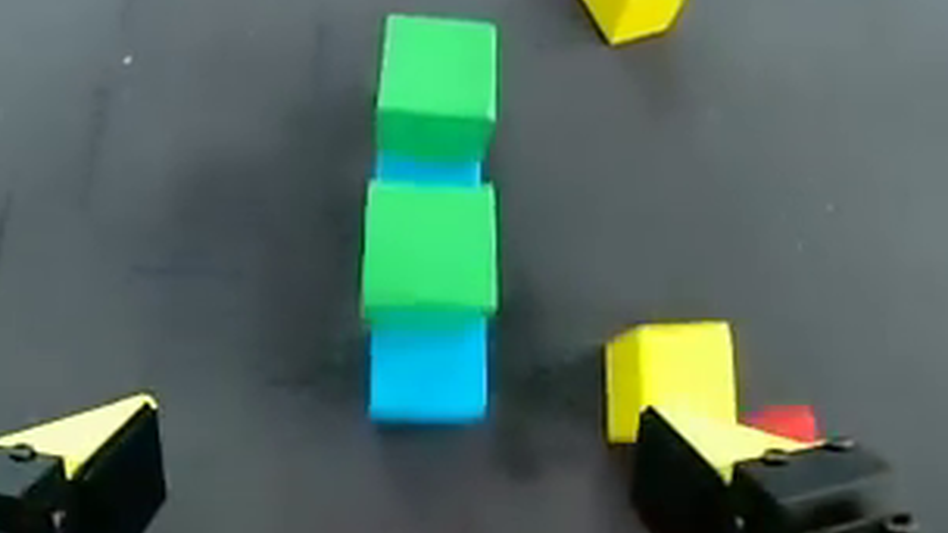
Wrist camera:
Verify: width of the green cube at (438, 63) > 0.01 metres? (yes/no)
Yes.
